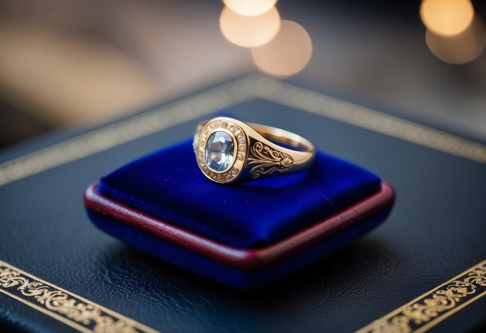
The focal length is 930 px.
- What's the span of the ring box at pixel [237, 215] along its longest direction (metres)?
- about 0.054 metres
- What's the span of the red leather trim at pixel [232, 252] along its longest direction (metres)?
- about 0.054 metres
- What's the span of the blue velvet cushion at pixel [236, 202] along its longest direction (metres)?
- about 0.051 metres
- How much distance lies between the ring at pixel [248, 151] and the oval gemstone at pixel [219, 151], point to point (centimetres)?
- about 0.6 centimetres
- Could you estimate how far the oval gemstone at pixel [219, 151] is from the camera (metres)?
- about 0.170 metres
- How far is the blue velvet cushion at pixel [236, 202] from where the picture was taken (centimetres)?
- about 16.5 centimetres
